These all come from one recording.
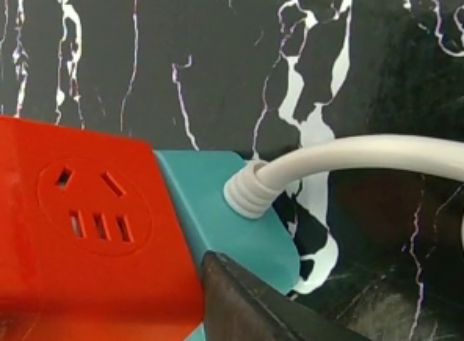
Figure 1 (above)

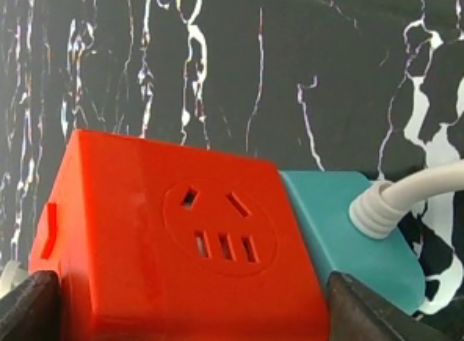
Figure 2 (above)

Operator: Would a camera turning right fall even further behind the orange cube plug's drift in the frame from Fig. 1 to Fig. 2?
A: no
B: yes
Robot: A
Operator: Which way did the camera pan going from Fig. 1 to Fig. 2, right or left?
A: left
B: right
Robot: A
